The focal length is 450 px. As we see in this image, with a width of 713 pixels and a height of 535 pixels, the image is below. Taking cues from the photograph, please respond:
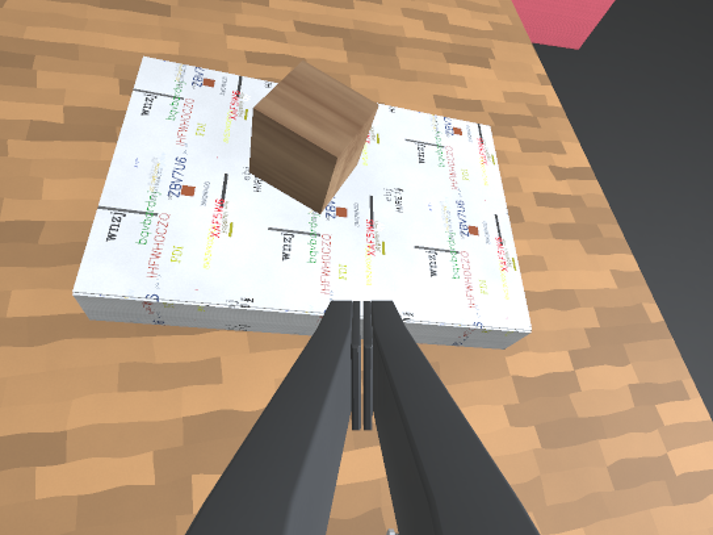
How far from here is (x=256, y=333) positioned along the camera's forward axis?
232 millimetres

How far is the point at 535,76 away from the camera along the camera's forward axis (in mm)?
407

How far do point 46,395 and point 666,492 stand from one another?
0.317 metres

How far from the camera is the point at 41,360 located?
20.2 cm

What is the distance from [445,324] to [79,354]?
0.567 ft

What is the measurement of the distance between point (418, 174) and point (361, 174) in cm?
3.6

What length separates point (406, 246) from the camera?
0.246 m

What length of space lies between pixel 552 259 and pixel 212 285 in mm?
223

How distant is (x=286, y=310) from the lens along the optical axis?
0.212 m

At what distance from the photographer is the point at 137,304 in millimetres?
201

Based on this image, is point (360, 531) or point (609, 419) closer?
point (360, 531)

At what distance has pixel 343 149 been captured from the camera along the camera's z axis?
0.683ft

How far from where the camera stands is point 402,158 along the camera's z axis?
27.7cm

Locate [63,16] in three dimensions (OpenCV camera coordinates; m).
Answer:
(-0.189, -0.162, 0.303)

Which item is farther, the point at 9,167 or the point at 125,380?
the point at 9,167

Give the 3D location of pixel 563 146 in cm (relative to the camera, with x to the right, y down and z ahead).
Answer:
(16.9, -9.8, 37.0)

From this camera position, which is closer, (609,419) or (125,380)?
(125,380)
